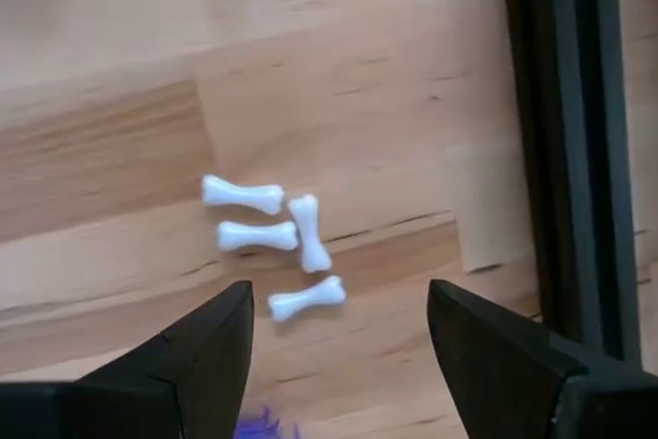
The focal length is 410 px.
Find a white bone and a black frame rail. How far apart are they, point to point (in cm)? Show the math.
White bone: at (262, 197), depth ≈ 13.2 cm
Black frame rail: at (565, 30), depth ≈ 11.5 cm
Gap in the image plane ≈ 10.0 cm
Depth gap = 13.2 − 11.5 = 1.7 cm
Distance = √(gap in the image plane² + depth gap²) = √(10.0² + 1.7²) = 10.1 cm
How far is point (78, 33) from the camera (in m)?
0.12
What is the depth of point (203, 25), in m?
0.12
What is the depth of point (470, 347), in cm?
8.2
